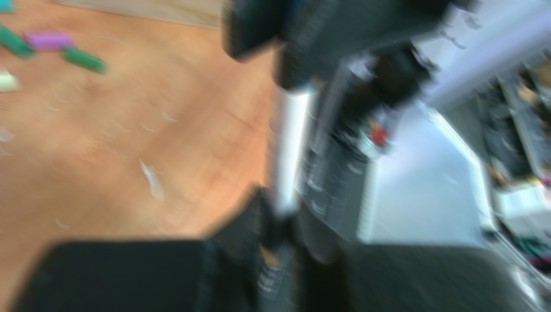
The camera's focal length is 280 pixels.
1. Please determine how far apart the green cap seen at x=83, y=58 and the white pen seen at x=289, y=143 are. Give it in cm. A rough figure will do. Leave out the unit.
26
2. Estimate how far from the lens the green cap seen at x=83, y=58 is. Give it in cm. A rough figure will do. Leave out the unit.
25
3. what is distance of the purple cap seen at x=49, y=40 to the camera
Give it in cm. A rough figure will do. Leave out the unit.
24
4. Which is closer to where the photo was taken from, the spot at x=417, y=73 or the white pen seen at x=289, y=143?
white pen seen at x=289, y=143
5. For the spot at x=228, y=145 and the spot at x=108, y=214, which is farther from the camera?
spot at x=228, y=145
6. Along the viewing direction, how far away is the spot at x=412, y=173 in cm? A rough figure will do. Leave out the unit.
56
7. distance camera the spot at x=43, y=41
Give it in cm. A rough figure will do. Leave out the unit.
24
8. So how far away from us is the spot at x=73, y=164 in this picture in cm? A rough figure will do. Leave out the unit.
22
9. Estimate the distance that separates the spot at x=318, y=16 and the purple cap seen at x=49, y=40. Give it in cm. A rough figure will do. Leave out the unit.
28
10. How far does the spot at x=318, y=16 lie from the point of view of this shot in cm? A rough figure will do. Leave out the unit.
7
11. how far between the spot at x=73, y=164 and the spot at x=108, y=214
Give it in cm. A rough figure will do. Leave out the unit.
5
